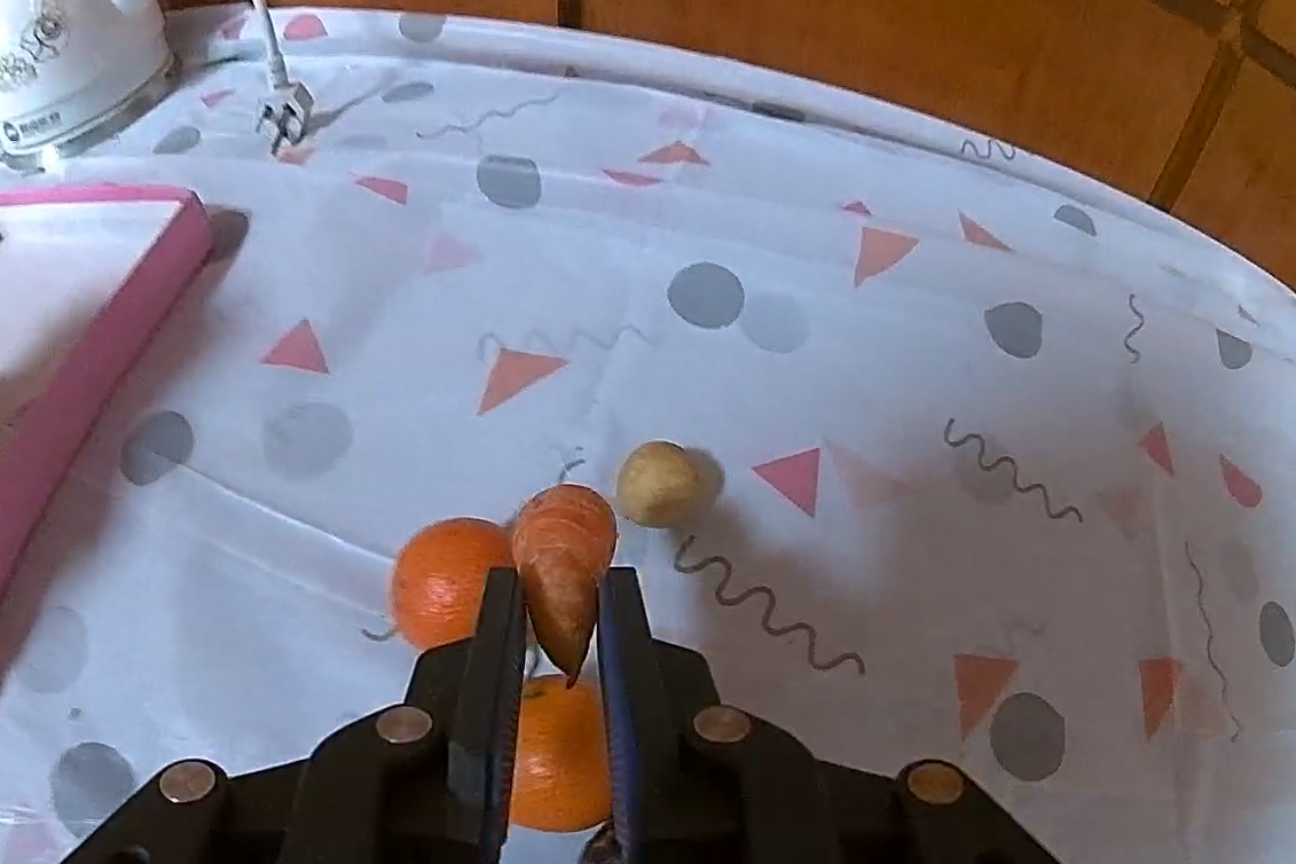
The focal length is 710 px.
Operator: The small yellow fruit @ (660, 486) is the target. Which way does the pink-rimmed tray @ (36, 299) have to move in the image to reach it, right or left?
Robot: right
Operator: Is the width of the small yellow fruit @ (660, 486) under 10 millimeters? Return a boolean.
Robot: false
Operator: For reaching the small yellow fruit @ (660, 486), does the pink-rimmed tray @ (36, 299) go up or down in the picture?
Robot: down
